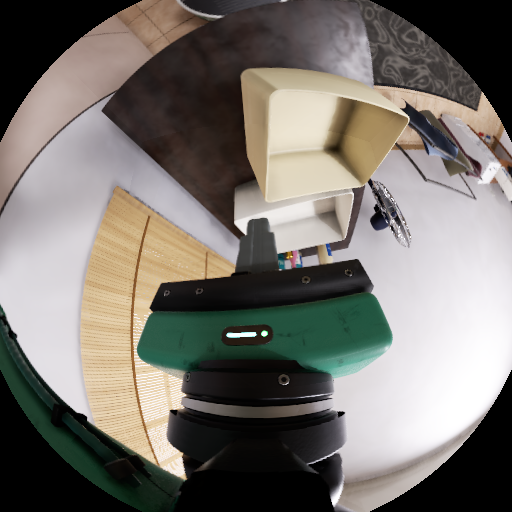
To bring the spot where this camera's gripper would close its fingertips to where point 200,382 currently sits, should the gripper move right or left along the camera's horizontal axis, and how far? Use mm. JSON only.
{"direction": "left", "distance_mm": 20}

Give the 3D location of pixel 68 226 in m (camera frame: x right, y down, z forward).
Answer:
(-0.446, -0.070, 0.216)

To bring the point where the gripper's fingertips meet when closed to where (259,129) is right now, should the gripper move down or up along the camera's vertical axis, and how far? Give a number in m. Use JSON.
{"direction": "up", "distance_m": 0.106}

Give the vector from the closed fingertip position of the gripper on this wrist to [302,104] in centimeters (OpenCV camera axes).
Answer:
(6.8, -20.3, 1.5)

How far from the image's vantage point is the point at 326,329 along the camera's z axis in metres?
0.051

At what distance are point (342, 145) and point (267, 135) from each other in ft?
0.785

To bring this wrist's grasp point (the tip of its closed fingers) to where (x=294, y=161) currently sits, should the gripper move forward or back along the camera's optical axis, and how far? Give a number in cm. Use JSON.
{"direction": "forward", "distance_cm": 10.6}

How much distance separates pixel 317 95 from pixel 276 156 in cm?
13.9

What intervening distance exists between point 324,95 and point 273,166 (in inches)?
6.22

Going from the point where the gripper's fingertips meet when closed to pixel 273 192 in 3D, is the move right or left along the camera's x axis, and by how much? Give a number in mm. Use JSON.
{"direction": "right", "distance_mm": 24}

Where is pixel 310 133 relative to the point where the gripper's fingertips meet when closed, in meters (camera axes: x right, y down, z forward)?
(0.095, -0.194, 0.076)

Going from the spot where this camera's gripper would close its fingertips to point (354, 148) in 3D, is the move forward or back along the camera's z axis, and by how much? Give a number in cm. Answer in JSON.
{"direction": "forward", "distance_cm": 7.1}

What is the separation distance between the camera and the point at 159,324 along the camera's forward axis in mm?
64

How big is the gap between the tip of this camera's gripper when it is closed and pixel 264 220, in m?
0.015

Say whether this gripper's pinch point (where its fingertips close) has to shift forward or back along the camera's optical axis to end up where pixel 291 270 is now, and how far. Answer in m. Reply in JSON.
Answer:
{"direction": "back", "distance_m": 0.085}

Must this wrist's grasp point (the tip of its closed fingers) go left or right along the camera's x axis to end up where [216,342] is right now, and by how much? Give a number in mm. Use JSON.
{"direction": "left", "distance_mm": 18}

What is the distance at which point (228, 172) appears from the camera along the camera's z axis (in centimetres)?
35.3

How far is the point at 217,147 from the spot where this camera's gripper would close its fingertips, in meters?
0.242

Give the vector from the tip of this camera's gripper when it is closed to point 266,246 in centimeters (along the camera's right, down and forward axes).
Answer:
(0.4, 2.2, -4.5)

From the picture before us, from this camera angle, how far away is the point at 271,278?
0.076 metres
